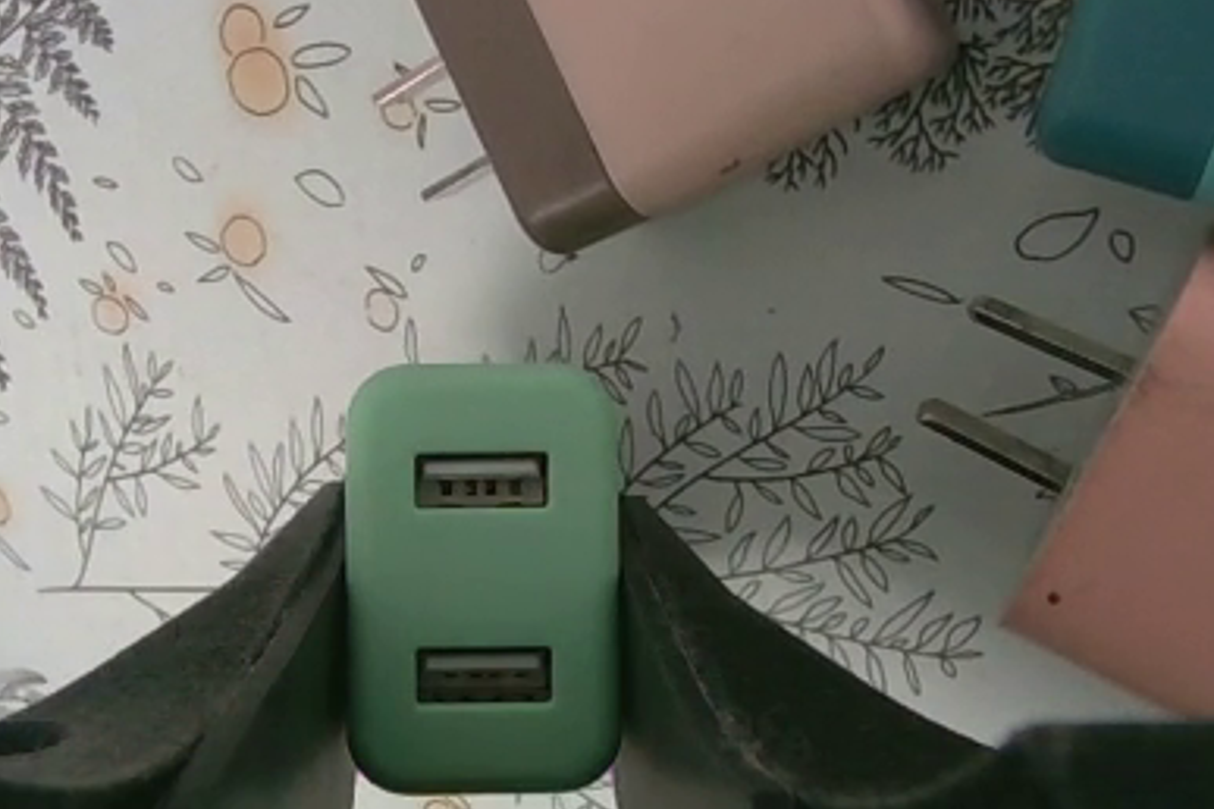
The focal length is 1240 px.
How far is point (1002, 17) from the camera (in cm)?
12.7
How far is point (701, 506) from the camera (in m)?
0.16
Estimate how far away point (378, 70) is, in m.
0.17
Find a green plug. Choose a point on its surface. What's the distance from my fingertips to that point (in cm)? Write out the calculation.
Where the fingertips would meet: pixel (487, 523), depth: about 14.9 cm
Green plug: pixel (484, 471), depth: about 11.7 cm
Ahead = object depth - fingertip depth = 11.7 - 14.9 = -3.2 cm
Right of the fingertips: about 0.0 cm
Down from the fingertips: about -0.9 cm
Distance = sqrt(ahead^2 + right^2 + down^2) = sqrt((-3.2)^2 + 0.0^2 + (-0.9)^2) = 3.3 cm
